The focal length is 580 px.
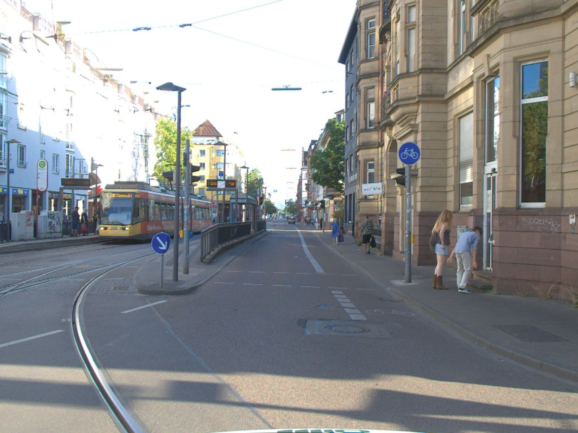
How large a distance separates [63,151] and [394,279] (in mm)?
43225

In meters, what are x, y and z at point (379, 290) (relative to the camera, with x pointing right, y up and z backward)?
(2.18, -1.70, -13.97)

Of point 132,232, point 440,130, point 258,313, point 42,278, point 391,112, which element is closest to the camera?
point 258,313

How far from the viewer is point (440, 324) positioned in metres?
8.75

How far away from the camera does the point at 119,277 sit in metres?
13.3

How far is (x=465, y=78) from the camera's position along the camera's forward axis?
18.3 m

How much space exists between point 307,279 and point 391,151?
1224cm

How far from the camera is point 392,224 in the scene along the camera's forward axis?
26.4 m

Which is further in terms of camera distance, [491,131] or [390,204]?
[390,204]

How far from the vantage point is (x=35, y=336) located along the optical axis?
6.52m

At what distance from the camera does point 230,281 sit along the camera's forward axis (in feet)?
46.2

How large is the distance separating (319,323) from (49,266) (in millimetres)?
11262

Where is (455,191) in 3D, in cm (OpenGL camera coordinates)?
(549, 80, -1916)

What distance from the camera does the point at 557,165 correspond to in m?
11.6

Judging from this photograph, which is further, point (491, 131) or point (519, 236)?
point (491, 131)

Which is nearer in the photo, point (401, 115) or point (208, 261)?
point (208, 261)

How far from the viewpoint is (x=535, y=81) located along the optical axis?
1388cm

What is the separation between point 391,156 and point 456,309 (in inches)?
674

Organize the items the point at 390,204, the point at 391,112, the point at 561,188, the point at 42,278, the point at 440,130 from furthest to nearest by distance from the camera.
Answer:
the point at 390,204, the point at 391,112, the point at 440,130, the point at 42,278, the point at 561,188

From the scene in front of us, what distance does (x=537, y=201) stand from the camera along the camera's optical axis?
39.5ft

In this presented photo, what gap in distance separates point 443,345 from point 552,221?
18.8ft

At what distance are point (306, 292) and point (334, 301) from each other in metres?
1.61

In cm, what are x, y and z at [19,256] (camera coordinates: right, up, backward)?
(-966, -137, -2095)
